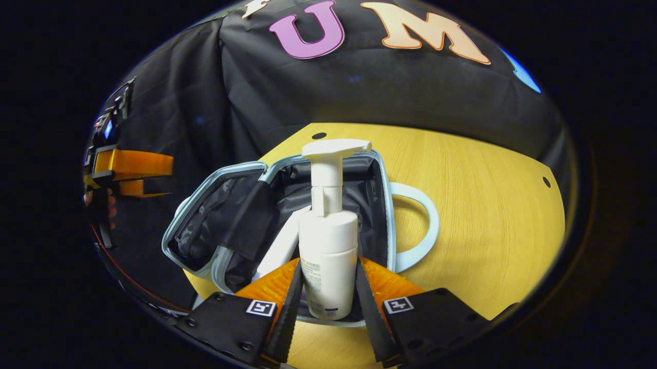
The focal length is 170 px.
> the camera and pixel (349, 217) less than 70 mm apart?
no
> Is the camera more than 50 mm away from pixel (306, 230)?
yes
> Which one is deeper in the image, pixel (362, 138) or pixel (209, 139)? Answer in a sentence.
I think pixel (209, 139).
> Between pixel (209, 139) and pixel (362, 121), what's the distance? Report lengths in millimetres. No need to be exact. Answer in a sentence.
I'd say 710 mm.
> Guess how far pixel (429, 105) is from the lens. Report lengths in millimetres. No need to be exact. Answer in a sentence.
I'd estimate 376 mm.
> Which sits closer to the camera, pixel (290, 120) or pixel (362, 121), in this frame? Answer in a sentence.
Pixel (362, 121) is in front.
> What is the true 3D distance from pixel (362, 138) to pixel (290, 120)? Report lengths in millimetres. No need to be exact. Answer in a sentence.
It's about 374 mm.
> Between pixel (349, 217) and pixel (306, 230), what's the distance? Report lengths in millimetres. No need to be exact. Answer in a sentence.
I get 30 mm.
